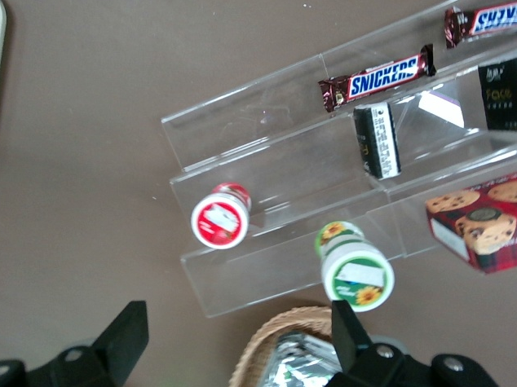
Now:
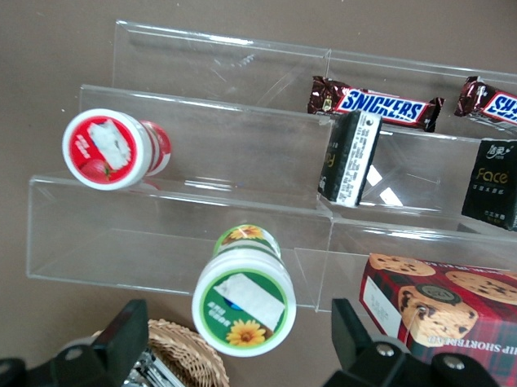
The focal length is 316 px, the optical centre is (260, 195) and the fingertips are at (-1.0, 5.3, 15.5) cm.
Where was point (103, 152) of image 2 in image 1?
[220, 225]
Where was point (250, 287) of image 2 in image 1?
[357, 268]
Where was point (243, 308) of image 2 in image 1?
[358, 281]
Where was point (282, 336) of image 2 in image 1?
[390, 286]
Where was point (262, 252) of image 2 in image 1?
[352, 242]
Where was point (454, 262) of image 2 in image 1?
[496, 176]
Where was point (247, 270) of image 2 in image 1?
[350, 260]
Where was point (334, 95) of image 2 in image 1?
[341, 88]
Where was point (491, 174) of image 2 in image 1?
[497, 92]
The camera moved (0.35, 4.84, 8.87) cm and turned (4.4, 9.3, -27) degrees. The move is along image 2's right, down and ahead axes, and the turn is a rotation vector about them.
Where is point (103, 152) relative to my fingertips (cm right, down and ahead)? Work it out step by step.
Match in image 1: (220, 225)
Lens distortion: small
With the camera's turn undone = (220, 225) rotated by (-4.4, -9.3, 27) degrees = (152, 216)
Parallax in y = 216 - 152 = 64 px
Pixels from centre = 216 - 195 = 21 px
Depth = (focal length × move down - pixels from centre × move ahead) / parallax = (316 × 4.84 - 21 × 8.87) / 64 = (1529.44 - 186.27) / 64 = 1343.17 / 64 = 21.0 cm
Right of the camera = (x - centre x) × depth / focal length = (103 - 260) × 21.0 / 316 = -10.4 cm
Down from the camera = (y - centre y) × depth / focal length = (152 - 195) × 21.0 / 316 = -2.9 cm
From the fingertips = (right, down, depth) - fingertips = (-10.4, -2.9, 21.0) - (-1.0, 5.3, 15.5) = (-9.4, -8.2, 5.5) cm
If I closed now, would that point be between the fingertips? no
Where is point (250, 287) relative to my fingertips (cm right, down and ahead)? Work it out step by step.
Match in image 1: (357, 268)
Lens distortion: small
With the camera's turn undone = (357, 268) rotated by (-4.4, -9.3, 27) degrees = (258, 316)
Parallax in y = 316 - 287 = 29 px
Pixels from centre = 316 - 195 = 121 px
Depth = (focal length × move down - pixels from centre × move ahead) / parallax = (316 × 4.84 - 121 × 8.87) / 29 = (1529.44 - 1073.27) / 29 = 456.17 / 29 = 15.7 cm
Right of the camera = (x - centre x) × depth / focal length = (250 - 260) × 15.7 / 316 = -0.5 cm
Down from the camera = (y - centre y) × depth / focal length = (287 - 195) × 15.7 / 316 = 4.6 cm
From the fingertips = (right, down, depth) - fingertips = (-0.5, 4.6, 15.7) - (-1.0, 5.3, 15.5) = (0.5, -0.7, 0.2) cm
If I closed now, would that point be between the fingertips? yes
